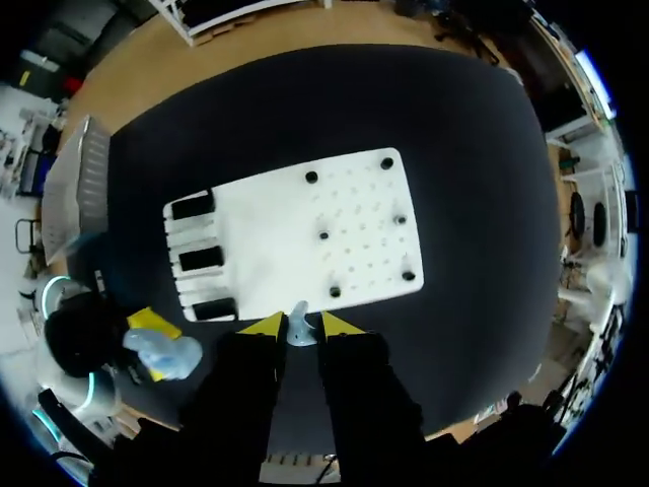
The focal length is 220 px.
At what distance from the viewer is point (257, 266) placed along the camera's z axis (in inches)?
9.00

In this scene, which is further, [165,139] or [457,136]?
[165,139]

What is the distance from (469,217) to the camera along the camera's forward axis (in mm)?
208

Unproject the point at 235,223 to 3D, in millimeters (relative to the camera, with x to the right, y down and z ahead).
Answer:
(-83, -15, 229)

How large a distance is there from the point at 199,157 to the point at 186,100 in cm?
11.7

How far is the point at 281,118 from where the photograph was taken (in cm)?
22.5

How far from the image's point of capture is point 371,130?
21.6cm

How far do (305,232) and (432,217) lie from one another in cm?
14.3

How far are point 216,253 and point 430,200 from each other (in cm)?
24.1

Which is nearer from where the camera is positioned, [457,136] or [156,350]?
[156,350]

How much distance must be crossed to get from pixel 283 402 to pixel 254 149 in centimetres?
34.0

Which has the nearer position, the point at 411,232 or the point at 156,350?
the point at 156,350

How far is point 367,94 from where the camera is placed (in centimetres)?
21.4

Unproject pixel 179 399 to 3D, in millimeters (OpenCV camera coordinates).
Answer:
(-243, 302, 256)

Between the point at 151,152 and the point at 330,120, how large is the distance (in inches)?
10.63

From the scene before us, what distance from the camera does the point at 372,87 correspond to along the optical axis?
21.3cm

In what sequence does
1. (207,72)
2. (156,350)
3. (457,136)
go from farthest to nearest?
1. (207,72)
2. (457,136)
3. (156,350)

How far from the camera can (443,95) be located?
20.3 centimetres

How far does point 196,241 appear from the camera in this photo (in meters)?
0.235

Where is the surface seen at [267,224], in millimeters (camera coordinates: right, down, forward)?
(-46, -13, 226)

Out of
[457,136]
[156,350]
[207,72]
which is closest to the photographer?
[156,350]

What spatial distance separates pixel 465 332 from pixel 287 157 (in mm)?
318

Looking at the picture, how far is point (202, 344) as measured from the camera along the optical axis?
9.67 inches
